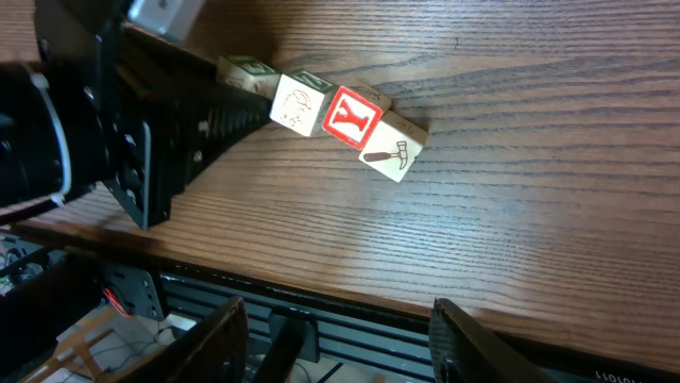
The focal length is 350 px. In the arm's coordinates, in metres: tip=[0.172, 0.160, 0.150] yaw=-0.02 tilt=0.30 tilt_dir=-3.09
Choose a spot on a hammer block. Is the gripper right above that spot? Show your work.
Hammer block: pixel (397, 139)
Where the gripper would land: (402, 158)
Offset right in the picture ≈ -0.004 m
Offset up in the picture ≈ 0.011 m
Picture right, in the arm's axes = (cos(yaw), sin(yaw)) = (cos(-0.02), sin(-0.02)) = (1.000, -0.020)
Picture up, in the arm's axes = (-sin(yaw), cos(yaw)) = (0.020, 1.000)
Move = offset right * picture right + offset up * picture up = -0.004 * (1.000, -0.020) + 0.011 * (0.020, 1.000) = (-0.004, 0.011) m
Goal = tip + move = (0.172, 0.160) + (-0.004, 0.011) = (0.168, 0.171) m
Distance to move = sqrt((-0.004)^2 + 0.011^2) = 0.012 m
Lined up (within 0.02 m)? 0.012 < 0.02, so yes
